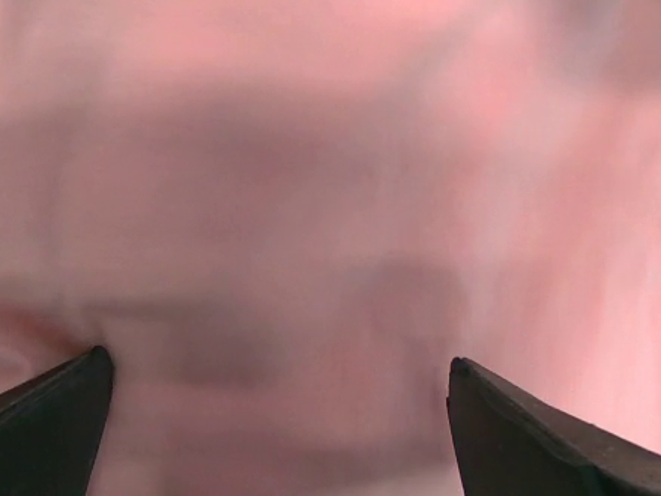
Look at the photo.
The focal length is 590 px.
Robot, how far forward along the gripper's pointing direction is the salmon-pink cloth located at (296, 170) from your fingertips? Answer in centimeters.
4 cm.
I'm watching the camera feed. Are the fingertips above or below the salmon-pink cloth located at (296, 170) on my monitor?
Below.
